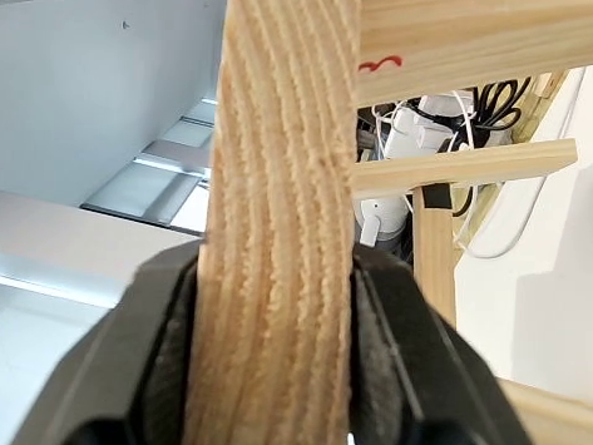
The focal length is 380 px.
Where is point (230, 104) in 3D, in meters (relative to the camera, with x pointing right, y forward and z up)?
(-0.014, 0.079, 0.025)

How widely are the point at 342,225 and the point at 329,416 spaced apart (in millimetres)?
33

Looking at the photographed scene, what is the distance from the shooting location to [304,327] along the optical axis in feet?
0.221

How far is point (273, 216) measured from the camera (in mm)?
72

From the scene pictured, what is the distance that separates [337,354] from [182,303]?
0.094 feet

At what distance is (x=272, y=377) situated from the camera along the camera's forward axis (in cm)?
6.6

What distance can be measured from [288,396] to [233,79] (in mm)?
63

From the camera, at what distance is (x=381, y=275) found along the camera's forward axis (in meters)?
0.070

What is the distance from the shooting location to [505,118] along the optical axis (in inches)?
18.21

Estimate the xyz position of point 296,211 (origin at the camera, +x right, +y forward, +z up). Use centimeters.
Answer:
(0.0, 7.3, 0.2)

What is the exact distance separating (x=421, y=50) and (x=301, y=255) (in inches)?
3.24

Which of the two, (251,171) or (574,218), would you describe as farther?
(574,218)

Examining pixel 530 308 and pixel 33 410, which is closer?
pixel 33 410

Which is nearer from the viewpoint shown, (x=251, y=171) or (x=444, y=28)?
(x=251, y=171)

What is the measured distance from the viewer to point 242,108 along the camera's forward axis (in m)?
0.078

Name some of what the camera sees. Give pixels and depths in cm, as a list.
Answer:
- crossbars (500, 8): 11.0 cm

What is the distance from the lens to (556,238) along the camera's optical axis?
0.322m

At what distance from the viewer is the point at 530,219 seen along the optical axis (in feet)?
1.185
